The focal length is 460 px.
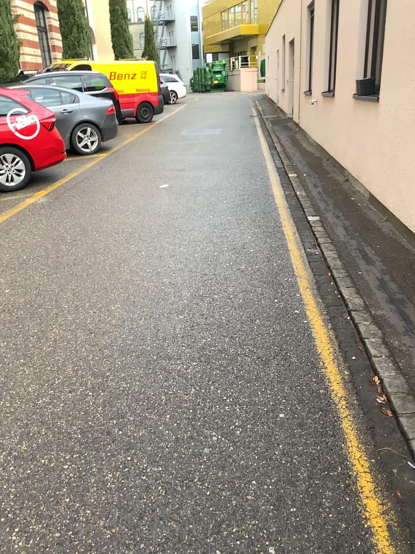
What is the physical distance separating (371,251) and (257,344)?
67.1 inches

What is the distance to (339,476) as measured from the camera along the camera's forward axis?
1.85 metres

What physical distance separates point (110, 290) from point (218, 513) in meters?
2.07

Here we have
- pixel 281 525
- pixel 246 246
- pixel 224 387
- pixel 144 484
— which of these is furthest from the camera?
pixel 246 246

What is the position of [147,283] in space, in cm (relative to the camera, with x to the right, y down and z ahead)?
(-46, 10, 356)

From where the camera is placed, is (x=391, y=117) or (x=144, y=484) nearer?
(x=144, y=484)

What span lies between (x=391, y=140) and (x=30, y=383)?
384 centimetres

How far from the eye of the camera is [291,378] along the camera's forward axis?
245 centimetres

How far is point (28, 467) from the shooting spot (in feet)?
6.30

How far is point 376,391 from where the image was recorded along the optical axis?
7.63ft

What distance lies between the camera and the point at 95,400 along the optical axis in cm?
231

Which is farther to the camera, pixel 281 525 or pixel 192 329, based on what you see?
pixel 192 329

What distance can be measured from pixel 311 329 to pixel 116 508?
5.36ft

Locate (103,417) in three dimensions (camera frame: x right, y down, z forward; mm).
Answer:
(-490, 699, 2191)

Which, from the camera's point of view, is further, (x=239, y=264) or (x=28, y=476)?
(x=239, y=264)

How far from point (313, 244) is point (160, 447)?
2.79 meters

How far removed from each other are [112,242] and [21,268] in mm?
871

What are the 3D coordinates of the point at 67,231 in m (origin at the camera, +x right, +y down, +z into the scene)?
(-1.44, -0.41, 4.73)

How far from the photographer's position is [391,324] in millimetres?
2799

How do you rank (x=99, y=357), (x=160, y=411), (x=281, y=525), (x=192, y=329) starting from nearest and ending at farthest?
(x=281, y=525), (x=160, y=411), (x=99, y=357), (x=192, y=329)

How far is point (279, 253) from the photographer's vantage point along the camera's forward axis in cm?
414

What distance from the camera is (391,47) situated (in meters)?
4.25

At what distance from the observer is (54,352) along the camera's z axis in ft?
8.91
